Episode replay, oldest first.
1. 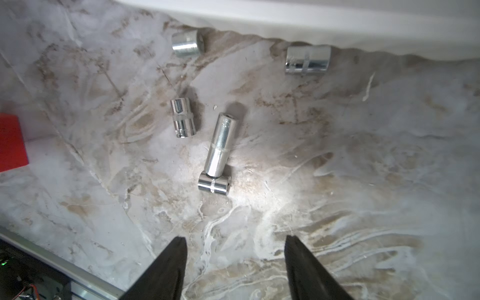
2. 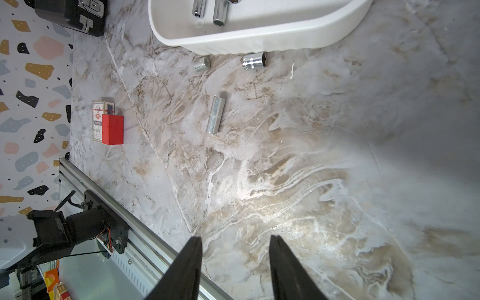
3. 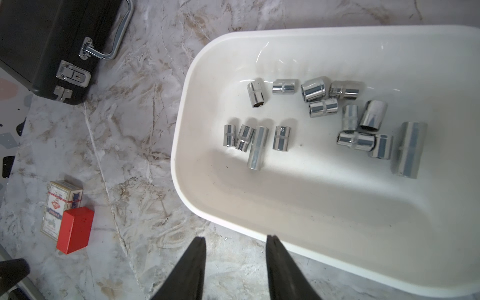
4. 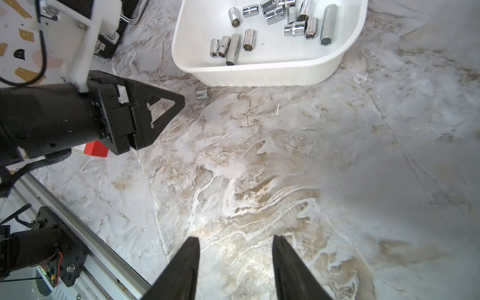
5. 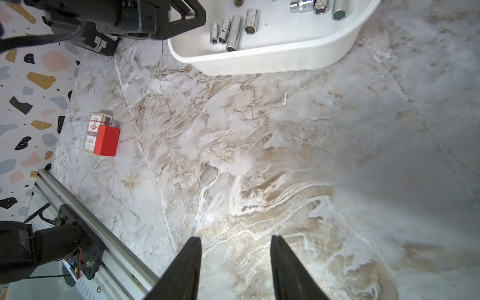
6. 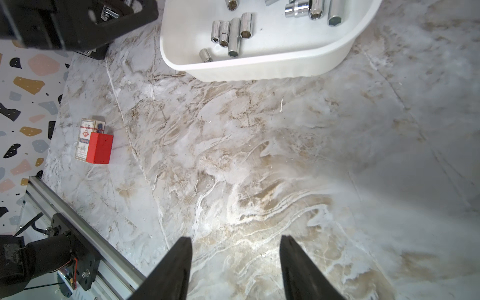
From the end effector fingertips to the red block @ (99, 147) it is 381 millimeters.
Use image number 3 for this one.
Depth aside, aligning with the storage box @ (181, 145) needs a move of 59 millimeters left and 12 millimeters up.
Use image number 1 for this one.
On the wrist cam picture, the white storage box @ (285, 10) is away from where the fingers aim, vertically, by 102 millimeters up.
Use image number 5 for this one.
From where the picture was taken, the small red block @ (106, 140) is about 355 millimeters away.
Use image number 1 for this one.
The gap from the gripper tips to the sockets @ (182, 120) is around 92 millimeters.
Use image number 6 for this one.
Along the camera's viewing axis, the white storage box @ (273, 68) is 185 millimeters out.
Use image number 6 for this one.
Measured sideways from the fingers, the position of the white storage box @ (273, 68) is 38 millimeters right.
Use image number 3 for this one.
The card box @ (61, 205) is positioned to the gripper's left.
